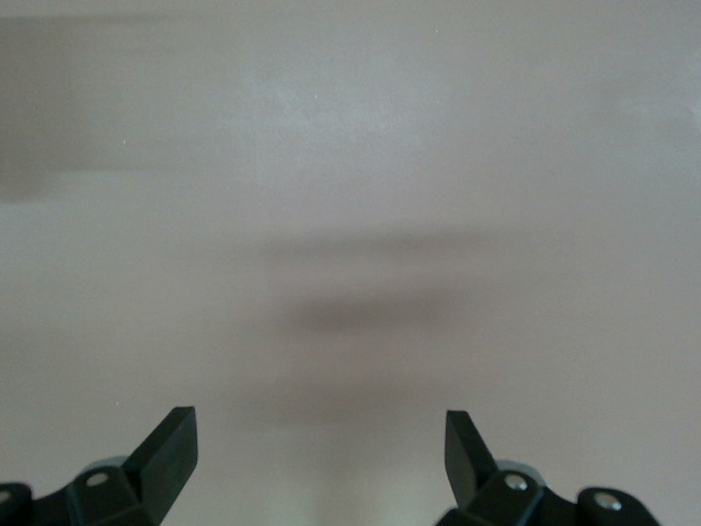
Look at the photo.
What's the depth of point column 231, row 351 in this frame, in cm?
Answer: 57.2 cm
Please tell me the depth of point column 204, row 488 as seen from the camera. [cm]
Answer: 61.6 cm
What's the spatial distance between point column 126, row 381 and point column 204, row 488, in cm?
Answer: 19.4 cm
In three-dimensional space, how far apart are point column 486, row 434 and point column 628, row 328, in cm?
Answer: 24.3 cm
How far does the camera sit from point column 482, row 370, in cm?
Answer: 58.3 cm
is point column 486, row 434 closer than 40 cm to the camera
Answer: no
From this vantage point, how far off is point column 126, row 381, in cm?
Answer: 57.9 cm
